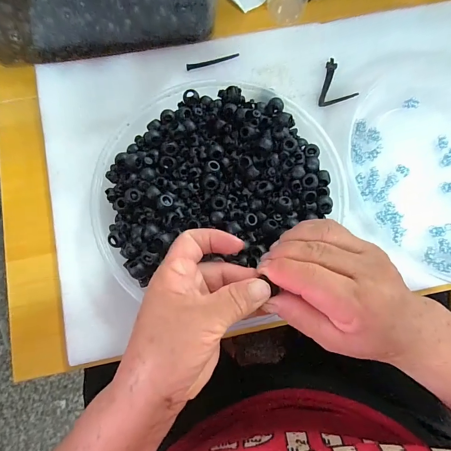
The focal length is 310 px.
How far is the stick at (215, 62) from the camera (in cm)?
35.8
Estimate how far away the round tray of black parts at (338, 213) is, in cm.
30.1
